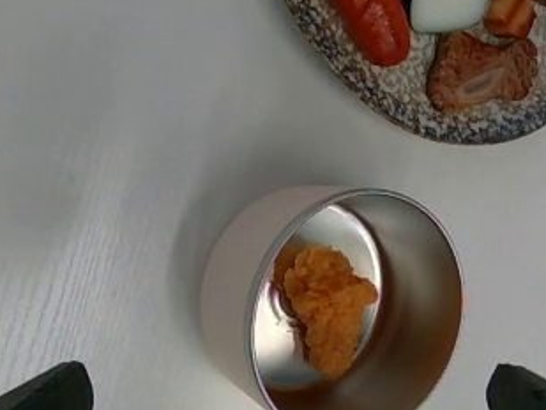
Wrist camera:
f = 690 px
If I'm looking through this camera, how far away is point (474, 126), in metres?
0.377 m
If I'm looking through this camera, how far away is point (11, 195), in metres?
0.288 m
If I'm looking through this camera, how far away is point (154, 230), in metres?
0.317 m
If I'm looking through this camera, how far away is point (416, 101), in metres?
0.364 m
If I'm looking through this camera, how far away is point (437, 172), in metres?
0.391 m
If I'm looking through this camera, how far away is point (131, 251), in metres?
0.313 m
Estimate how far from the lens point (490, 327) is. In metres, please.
0.421 m
